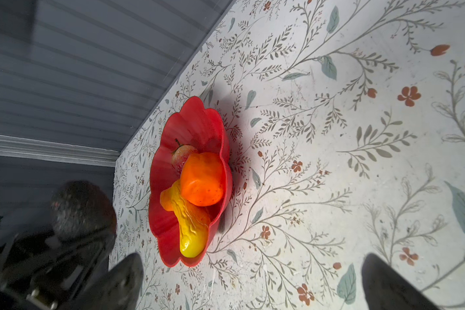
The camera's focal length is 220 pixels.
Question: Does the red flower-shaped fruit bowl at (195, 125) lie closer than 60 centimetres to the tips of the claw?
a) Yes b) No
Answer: a)

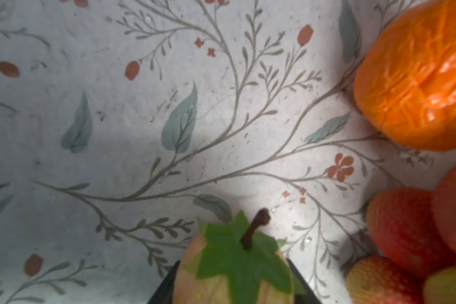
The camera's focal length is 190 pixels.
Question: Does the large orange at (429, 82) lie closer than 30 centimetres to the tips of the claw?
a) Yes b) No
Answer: a)

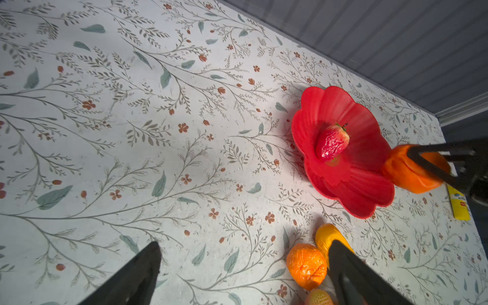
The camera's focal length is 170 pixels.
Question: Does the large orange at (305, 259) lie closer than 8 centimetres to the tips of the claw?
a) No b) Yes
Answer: a)

